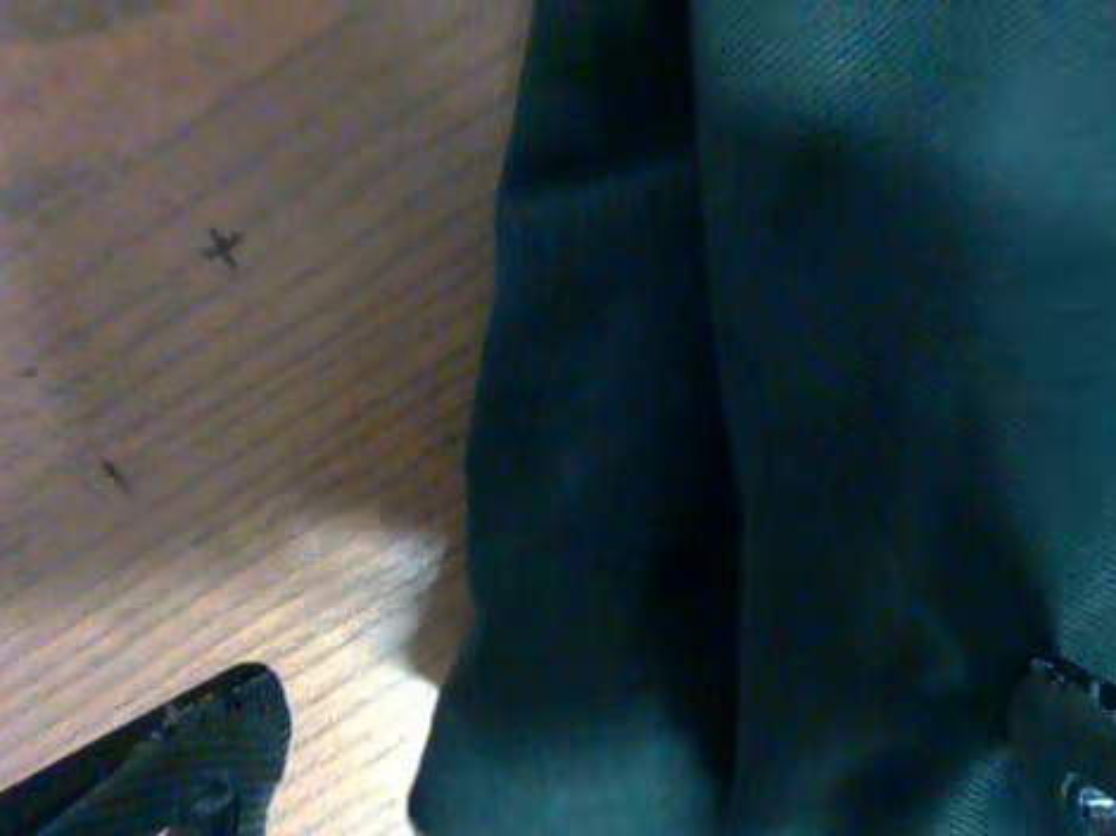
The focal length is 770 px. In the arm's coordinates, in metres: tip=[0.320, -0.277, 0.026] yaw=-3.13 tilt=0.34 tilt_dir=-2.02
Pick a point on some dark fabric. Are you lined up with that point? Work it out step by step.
Dark fabric: pixel (939, 416)
Where the gripper would land: (639, 682)
Error right in the image ≈ 0.036 m
Error up in the image ≈ 0.036 m
Image right, in the arm's axes = (cos(yaw), sin(yaw)) = (cos(-3.13), sin(-3.13)) = (-1.000, -0.012)
Image up, in the arm's axes = (-sin(yaw), cos(yaw)) = (0.012, -1.000)
Move = error right × image right + error up × image up = 0.036 × (-1.000, -0.012) + 0.036 × (0.012, -1.000) = (-0.036, -0.036) m
New position = tip + move = (0.320, -0.277) + (-0.036, -0.036) = (0.284, -0.313) m
Distance to move = √((-0.036)² + (-0.036)²) = 0.051 m
Lined up (within 0.02 m)? 0.051 ≥ 0.02, so no
